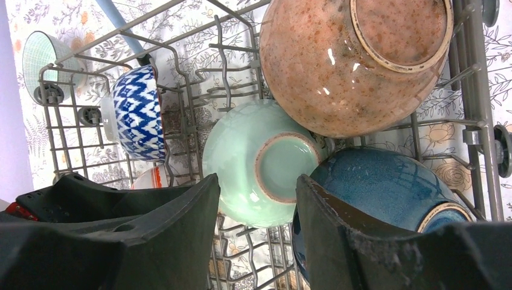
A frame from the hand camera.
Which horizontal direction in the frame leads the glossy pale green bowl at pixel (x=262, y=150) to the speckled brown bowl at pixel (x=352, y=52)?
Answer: Right
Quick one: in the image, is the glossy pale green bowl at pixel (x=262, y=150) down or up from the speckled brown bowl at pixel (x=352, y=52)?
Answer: Down
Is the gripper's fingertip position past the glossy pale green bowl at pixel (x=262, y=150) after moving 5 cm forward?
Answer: Yes
